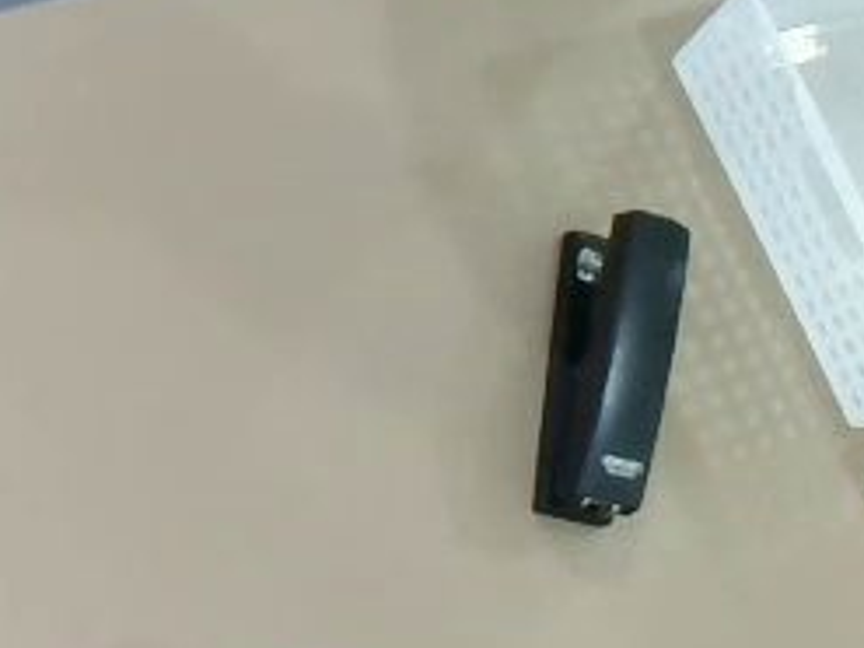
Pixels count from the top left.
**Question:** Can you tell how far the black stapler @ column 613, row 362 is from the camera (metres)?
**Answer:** 0.461 m

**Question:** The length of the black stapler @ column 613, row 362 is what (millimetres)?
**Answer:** 116 mm

